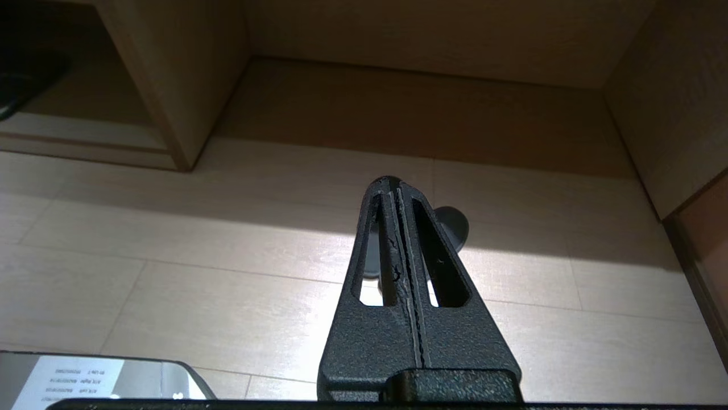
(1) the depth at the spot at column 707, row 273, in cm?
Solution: Somewhere near 76.2 cm.
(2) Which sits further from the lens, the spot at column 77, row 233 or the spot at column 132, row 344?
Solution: My answer is the spot at column 77, row 233.
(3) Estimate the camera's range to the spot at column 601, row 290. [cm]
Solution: Looks like 77.5 cm.
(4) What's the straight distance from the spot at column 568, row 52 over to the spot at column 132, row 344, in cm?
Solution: Close to 133.5 cm.
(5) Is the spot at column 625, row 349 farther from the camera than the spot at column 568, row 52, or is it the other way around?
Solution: The spot at column 568, row 52, by depth.
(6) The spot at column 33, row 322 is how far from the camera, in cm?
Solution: I'd estimate 69.2 cm.
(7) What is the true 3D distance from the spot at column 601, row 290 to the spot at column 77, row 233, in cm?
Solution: It's about 115.5 cm.
